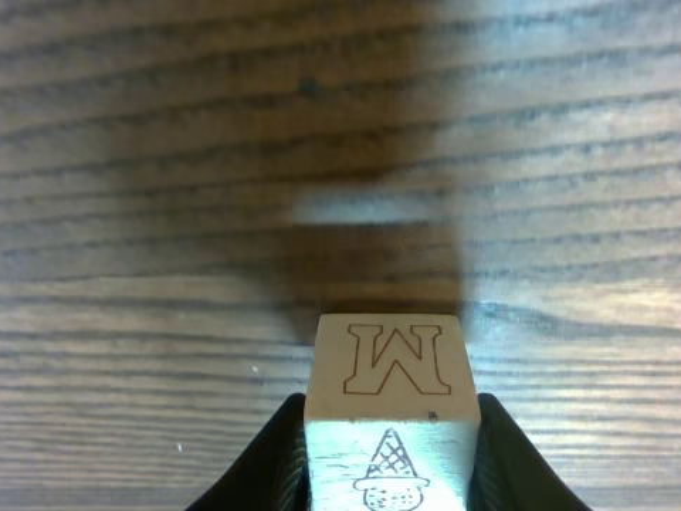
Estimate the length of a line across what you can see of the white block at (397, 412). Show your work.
Real span ≈ 3.0 cm
Opposite edges: (305, 412), (478, 412)
Span in the image = 478 - 305 = 173 px
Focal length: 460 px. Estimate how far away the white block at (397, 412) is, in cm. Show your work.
Depth = focal length · real span / span in the image = 460 · 3.0 / 173 = 8.0 cm
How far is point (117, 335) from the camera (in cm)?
10.5
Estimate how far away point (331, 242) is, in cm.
9.4
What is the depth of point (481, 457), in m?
0.08
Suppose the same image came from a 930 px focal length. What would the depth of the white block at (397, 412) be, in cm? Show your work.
Depth = focal length · real span / span in the image = 930 · 3.0 / 173 = 16.1 cm
